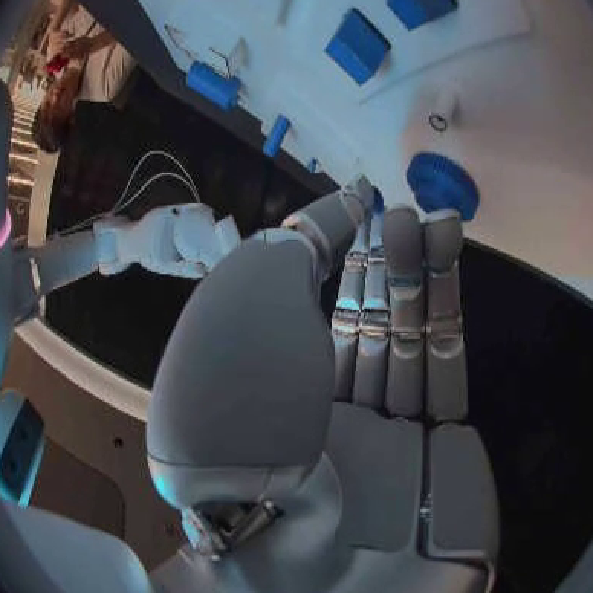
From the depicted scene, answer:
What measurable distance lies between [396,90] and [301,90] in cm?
8.7

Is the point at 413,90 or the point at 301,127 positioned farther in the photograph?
the point at 301,127

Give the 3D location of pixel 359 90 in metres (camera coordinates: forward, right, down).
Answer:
(0.098, 0.037, -0.100)

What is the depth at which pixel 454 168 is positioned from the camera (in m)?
0.097

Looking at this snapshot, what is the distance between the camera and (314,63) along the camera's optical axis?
3.84 inches

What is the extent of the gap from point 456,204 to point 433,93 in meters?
0.068

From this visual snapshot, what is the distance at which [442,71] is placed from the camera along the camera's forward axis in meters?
0.053

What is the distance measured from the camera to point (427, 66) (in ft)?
0.181

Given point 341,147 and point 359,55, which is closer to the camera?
point 359,55

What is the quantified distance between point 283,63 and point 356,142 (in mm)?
84

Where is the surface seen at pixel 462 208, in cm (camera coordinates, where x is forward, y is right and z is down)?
(11.1, 11.6, -4.8)

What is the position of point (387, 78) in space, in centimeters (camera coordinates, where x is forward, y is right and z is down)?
(7.6, 4.5, -8.9)

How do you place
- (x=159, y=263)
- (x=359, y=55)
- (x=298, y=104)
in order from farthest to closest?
(x=159, y=263)
(x=298, y=104)
(x=359, y=55)

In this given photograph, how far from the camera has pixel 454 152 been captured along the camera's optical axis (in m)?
0.089

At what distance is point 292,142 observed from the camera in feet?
0.817

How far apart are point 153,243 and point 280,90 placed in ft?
0.996

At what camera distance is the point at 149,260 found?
12.87 inches

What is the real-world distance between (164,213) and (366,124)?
1.172ft

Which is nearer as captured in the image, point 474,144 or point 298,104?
point 474,144

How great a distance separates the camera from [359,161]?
0.190m

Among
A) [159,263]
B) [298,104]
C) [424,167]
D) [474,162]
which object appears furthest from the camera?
[159,263]

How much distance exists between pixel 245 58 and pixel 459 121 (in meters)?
0.174

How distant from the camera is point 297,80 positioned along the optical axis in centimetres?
12.5
